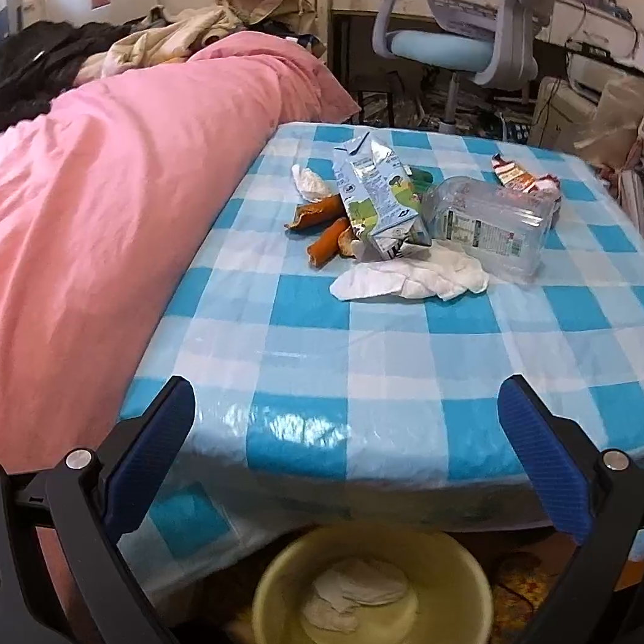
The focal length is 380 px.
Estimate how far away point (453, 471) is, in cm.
18.7
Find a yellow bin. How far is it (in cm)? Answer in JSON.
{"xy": [371, 599], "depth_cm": 37.7}
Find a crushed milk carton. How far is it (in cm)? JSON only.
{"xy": [377, 194], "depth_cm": 31.5}
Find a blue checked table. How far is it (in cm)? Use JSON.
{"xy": [408, 360], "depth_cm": 24.4}
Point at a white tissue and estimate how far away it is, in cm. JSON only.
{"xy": [408, 277], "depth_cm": 29.1}
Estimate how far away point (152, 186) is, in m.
0.319
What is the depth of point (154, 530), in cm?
19.4
